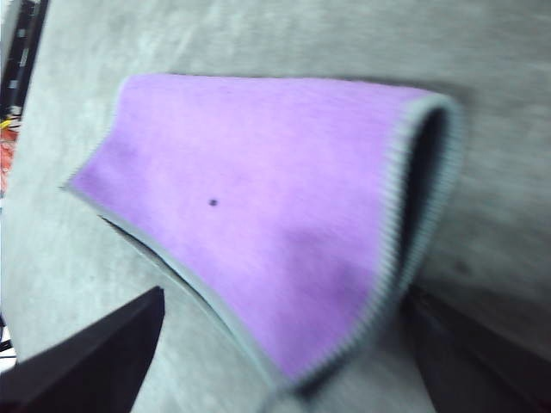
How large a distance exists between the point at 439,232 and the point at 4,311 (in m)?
0.606

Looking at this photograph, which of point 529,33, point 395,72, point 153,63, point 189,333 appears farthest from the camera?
point 153,63

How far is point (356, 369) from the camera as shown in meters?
0.134

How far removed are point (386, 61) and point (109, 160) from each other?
0.656 ft

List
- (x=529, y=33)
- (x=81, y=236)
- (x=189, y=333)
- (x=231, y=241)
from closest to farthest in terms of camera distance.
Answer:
(x=529, y=33)
(x=231, y=241)
(x=189, y=333)
(x=81, y=236)

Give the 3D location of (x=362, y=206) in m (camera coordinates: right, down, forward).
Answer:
(0.025, 0.000, 0.125)

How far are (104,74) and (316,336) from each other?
1.202 ft

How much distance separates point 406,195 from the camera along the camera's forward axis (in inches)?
4.89

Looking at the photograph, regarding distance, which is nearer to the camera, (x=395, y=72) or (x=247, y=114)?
(x=395, y=72)

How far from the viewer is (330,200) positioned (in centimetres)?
13.9

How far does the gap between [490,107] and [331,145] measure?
0.050 metres

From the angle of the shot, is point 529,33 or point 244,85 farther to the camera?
point 244,85

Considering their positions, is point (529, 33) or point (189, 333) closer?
point (529, 33)

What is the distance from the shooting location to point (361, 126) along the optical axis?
0.127m

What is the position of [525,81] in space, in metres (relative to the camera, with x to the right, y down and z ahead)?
(0.069, -0.035, 0.111)

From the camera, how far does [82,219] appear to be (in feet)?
1.191

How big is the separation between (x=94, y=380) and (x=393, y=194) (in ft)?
0.293

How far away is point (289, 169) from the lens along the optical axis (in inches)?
6.31

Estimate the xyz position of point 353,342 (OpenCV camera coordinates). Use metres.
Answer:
(0.021, 0.041, 0.116)

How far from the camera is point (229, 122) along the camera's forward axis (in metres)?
0.194

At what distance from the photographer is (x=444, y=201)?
0.122 m

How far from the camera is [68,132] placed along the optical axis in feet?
1.462

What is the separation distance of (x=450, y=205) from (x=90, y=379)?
106 mm
